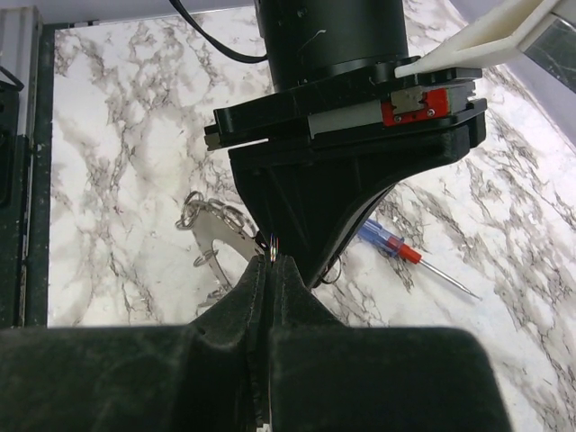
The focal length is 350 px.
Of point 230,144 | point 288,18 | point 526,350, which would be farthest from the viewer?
point 526,350

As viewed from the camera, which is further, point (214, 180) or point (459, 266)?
point (214, 180)

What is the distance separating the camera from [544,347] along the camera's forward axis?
371 millimetres

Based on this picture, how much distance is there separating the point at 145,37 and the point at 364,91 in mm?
587

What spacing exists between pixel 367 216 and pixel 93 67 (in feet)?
1.775

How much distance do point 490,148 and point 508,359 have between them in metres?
0.287

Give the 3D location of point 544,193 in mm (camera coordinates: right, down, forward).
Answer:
(340, -34, 468)

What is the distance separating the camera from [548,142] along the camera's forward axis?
51.3cm

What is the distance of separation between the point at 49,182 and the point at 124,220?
119 mm

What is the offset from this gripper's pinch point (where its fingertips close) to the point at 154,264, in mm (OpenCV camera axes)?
(-145, 31, 240)

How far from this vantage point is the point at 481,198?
1.501 feet

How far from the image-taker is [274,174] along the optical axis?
156 mm

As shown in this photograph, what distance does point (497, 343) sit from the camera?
1.216 feet

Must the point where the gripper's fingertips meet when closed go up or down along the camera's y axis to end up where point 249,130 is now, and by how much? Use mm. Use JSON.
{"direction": "up", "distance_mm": 55}

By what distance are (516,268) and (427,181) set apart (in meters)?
0.147

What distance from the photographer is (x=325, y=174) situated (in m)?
0.144

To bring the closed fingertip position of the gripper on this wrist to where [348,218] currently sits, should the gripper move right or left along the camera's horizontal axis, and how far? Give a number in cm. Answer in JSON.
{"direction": "right", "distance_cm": 3.0}

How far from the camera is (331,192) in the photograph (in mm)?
146

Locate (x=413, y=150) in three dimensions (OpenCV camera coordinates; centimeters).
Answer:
(4.1, -2.2, 11.7)

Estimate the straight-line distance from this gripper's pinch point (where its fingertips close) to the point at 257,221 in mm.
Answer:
35

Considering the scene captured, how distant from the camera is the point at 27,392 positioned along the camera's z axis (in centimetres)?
2.9

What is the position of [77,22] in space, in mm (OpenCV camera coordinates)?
(-369, -339, 604)

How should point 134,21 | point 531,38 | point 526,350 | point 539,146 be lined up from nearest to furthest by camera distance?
1. point 531,38
2. point 526,350
3. point 539,146
4. point 134,21

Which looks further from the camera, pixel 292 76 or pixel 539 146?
pixel 539 146

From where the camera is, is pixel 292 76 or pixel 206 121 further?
pixel 206 121

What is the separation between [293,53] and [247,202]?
72 mm

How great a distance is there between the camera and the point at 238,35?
1.911 feet
